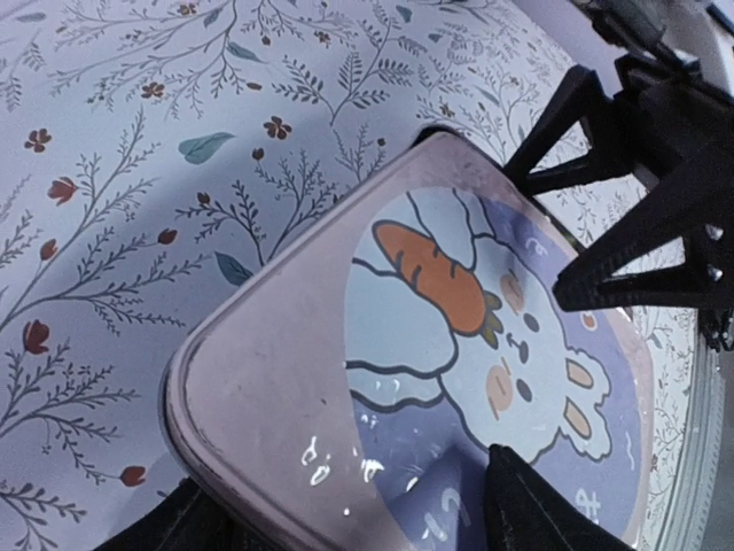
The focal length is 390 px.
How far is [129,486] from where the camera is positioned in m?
0.127

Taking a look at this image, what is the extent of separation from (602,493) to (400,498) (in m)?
0.098

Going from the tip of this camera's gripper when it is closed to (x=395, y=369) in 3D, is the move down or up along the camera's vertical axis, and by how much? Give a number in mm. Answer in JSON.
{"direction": "up", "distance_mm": 27}

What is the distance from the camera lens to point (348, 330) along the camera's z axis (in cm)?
9.5

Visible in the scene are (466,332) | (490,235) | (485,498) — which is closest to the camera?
(485,498)

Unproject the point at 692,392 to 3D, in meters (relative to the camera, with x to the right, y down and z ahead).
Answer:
(0.380, 0.140, 0.327)

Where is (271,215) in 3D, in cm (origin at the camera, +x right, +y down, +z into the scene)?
(-4.8, -2.8, 19.7)

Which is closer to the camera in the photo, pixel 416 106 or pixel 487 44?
pixel 416 106

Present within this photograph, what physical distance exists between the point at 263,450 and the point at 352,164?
18.9cm

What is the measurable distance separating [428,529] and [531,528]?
0.083 ft

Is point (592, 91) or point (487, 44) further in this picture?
point (487, 44)

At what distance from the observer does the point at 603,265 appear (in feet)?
0.375

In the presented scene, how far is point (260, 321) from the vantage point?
8.3cm

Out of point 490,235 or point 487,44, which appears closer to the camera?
point 490,235

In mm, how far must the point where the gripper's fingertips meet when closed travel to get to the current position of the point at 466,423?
30

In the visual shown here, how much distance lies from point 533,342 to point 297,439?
97 mm

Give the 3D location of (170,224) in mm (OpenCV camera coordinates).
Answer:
(-94, -22, 173)

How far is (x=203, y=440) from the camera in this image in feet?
0.211

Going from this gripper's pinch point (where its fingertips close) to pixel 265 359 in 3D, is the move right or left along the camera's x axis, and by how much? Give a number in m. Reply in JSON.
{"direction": "left", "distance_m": 0.021}

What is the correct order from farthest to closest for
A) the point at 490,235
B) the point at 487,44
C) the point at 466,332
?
the point at 487,44 → the point at 490,235 → the point at 466,332

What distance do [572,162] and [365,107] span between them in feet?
0.460

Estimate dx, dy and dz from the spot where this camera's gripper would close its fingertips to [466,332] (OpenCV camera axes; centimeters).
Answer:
(3.1, -3.3, 2.4)

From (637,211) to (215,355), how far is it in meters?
0.129

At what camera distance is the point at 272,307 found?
0.087 m

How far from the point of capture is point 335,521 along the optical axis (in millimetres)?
69

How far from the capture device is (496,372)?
11.6 centimetres

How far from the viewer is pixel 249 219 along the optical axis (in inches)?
7.54
